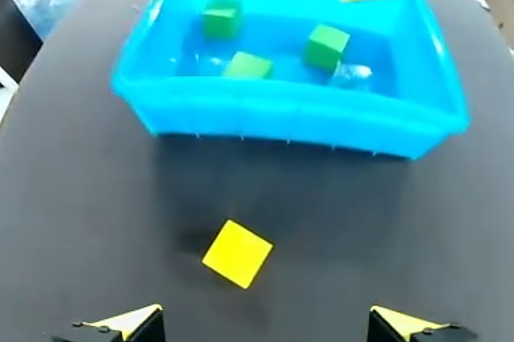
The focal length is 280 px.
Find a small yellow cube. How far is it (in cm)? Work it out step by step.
Pixel: (236, 252)
Edge pixels: (215, 240), (260, 269)
Size in pixels = √((260 − 215)² + (269 − 240)²) = 54 px
Physical size ≈ 3.1 cm
Distance from the camera = focal length × physical size / size in pixels = 280 × 3.1 / 54 = 16.1 cm
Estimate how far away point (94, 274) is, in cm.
18.2
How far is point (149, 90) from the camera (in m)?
0.145
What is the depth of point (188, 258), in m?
0.189
